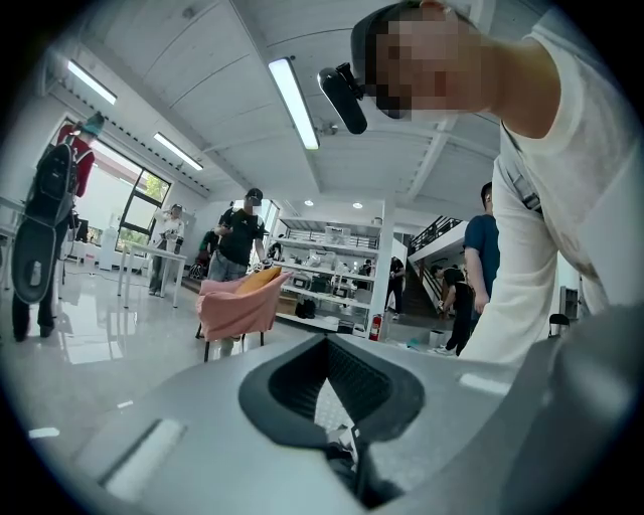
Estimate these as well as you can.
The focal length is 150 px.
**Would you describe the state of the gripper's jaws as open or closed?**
The dark jaws appear to be closed at their tips, with a gap between them further back.

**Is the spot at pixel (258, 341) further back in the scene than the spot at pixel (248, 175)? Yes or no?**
No

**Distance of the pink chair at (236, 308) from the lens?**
0.96 m

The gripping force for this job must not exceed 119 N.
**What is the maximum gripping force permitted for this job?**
The maximum permitted gripping force is 119 N.

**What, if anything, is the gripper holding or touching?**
Nothing clearly visible

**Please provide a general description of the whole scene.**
The photo shows a bright indoor workspace with a glossy floor, white walls and strip lights on the ceiling. Several people are standing around the room, and a person in a white top leans close to the camera on the right. A pink chair, white tables, loaded shelves and a staircase are visible in the background.

